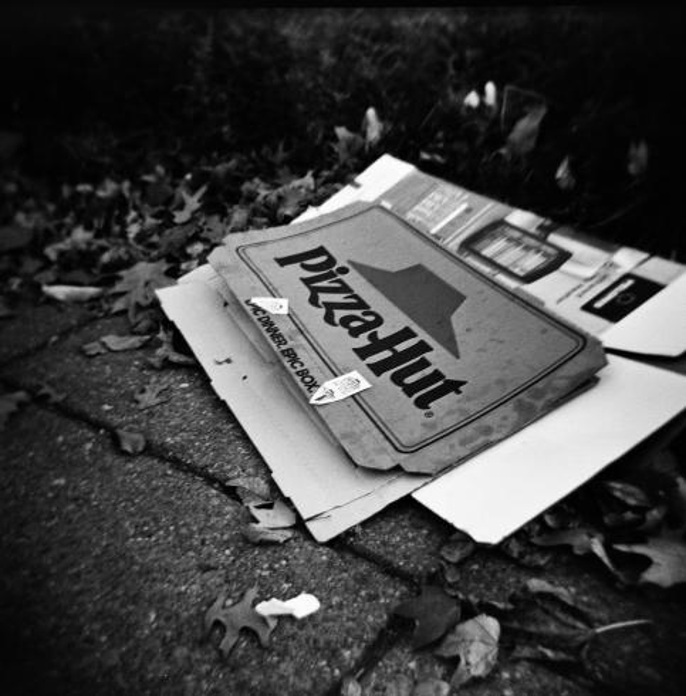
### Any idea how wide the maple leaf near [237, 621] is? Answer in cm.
6.0

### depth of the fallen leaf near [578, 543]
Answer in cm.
84.4

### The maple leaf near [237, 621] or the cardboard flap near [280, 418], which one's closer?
maple leaf

